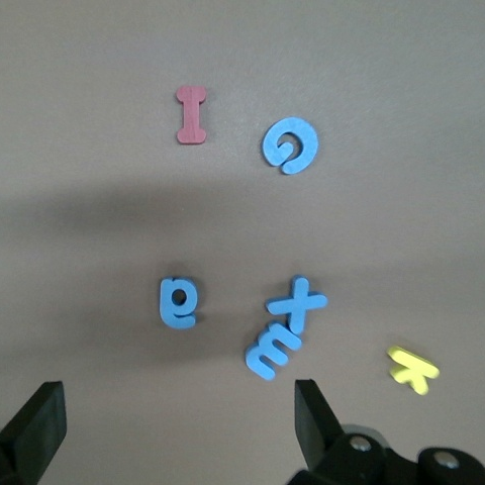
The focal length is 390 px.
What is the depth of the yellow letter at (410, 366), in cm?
26.8
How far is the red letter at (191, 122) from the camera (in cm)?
22.6
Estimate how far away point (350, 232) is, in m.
0.248
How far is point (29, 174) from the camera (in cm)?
24.1
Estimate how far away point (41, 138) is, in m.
0.237
